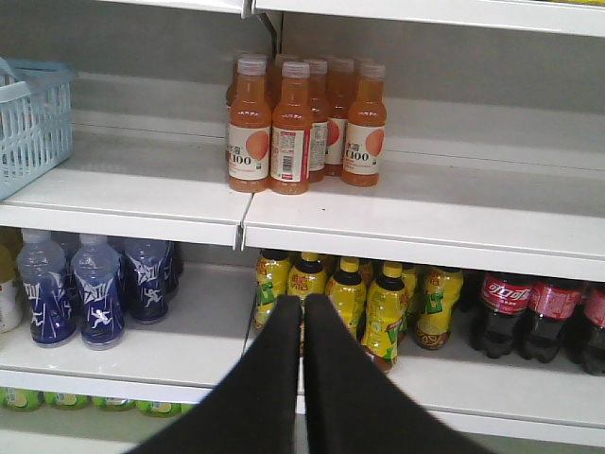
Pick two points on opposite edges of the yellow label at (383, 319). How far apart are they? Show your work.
Real size ≈ 5.3 cm
Endpoints: (367, 317), (400, 323)
Apparent size = √((400 - 367)² + (323 - 317)²) = 34 px
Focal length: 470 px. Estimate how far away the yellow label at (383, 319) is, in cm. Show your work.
Depth = focal length × real size / apparent size = 470 × 5.3 / 34 = 73.3 cm
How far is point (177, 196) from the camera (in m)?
0.71
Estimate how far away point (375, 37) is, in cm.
85.8
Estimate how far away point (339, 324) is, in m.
0.10
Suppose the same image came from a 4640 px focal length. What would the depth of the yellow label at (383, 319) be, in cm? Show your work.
Depth = focal length × real size / apparent size = 4640 × 5.3 / 34 = 723.3 cm
